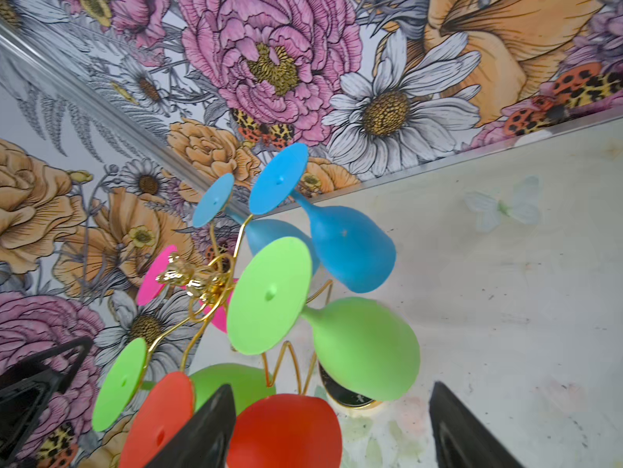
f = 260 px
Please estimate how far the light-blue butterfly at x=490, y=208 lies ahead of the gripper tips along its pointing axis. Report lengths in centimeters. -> The light-blue butterfly at x=490, y=208 is 34.8 centimeters ahead.
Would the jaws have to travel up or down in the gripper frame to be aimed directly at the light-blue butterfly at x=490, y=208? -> Move down.
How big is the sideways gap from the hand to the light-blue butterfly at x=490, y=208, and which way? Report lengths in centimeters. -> 26.8 centimeters right or so.
